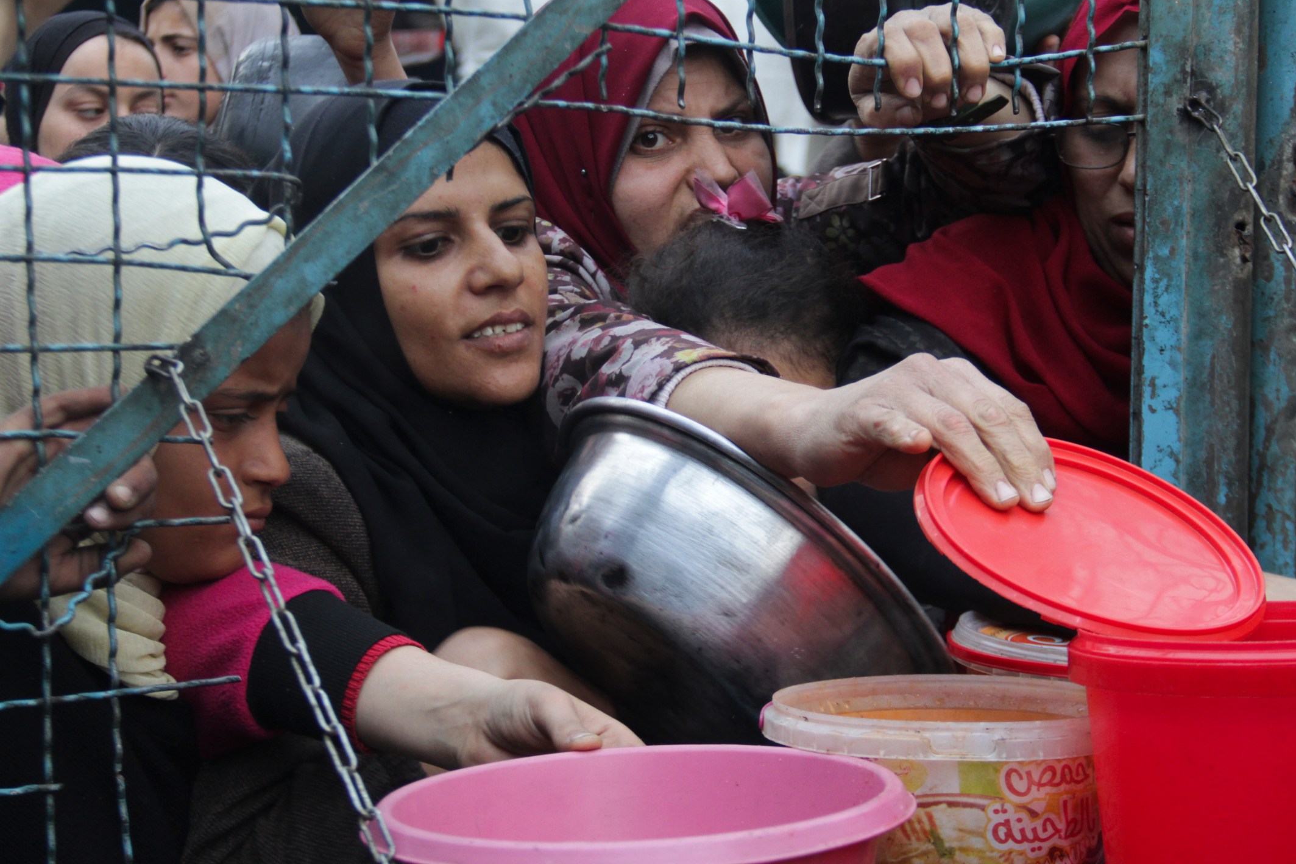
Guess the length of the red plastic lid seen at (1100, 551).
0.2 meters
